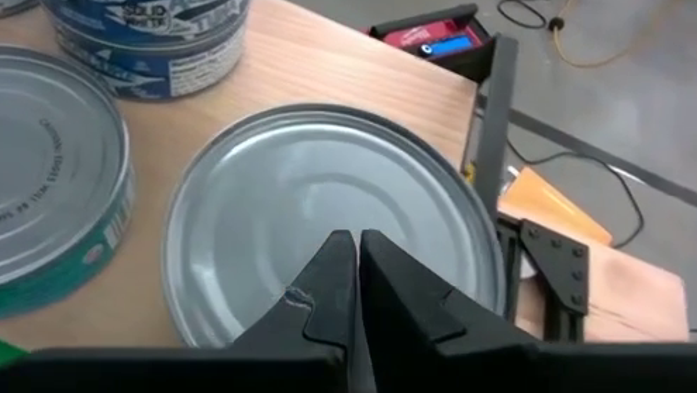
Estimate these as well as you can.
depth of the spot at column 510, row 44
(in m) About 0.217 m from the camera.
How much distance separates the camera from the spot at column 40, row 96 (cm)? It's about 14.1 cm away.
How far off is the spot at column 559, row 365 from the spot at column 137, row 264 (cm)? Best guess: 15.1 cm.
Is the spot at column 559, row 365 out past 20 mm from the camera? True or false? true
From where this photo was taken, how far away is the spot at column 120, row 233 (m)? Depth: 0.153 m.
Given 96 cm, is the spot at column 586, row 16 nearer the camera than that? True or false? false
